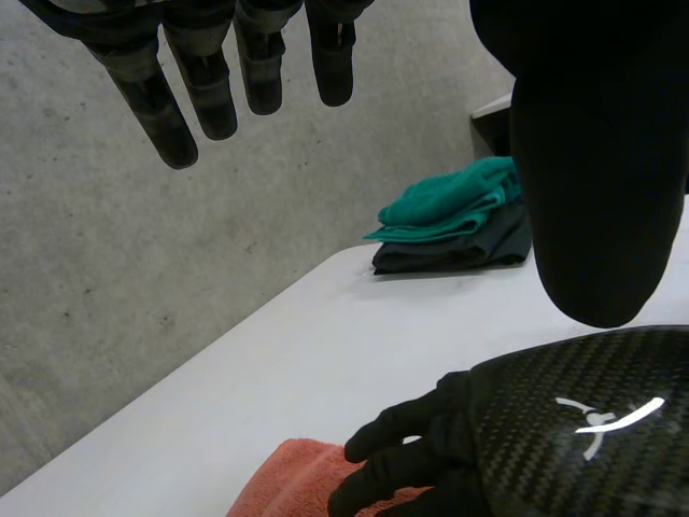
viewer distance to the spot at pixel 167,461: 42 cm
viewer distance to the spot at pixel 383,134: 117 cm
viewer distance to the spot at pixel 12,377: 50 cm
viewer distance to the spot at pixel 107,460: 47 cm
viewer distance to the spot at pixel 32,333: 52 cm
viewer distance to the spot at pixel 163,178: 67 cm
